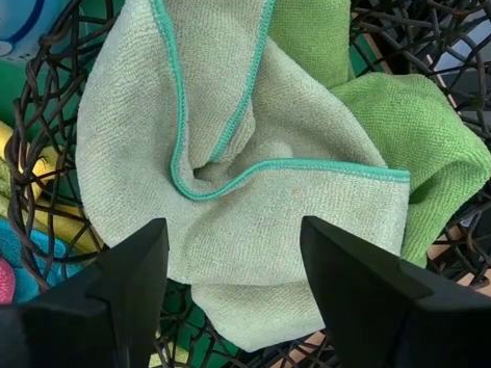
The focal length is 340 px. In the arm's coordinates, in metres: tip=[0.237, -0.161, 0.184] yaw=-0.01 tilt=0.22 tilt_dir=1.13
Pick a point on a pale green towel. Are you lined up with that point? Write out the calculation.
Pale green towel: at (223, 172)
Going straight down, the gripper lands at: (203, 185)
Offset right in the image ≈ 0.014 m
Offset up in the image ≈ 0.007 m
Image right, in the arm's axes = (cos(yaw), sin(yaw)) = (cos(-0.01), sin(-0.01)) = (1.000, -0.010)
Image up, in the arm's axes = (-sin(yaw), cos(yaw)) = (0.010, 1.000)
Move = offset right * image right + offset up * image up = 0.014 * (1.000, -0.010) + 0.007 * (0.010, 1.000) = (0.014, 0.007) m
Target = tip + move = (0.237, -0.161) + (0.014, 0.007) = (0.251, -0.154) m
Length of the move = sqrt(0.014^2 + 0.007^2) = 0.016 m
Lined up (within 0.02 m)? 0.016 < 0.02, so yes
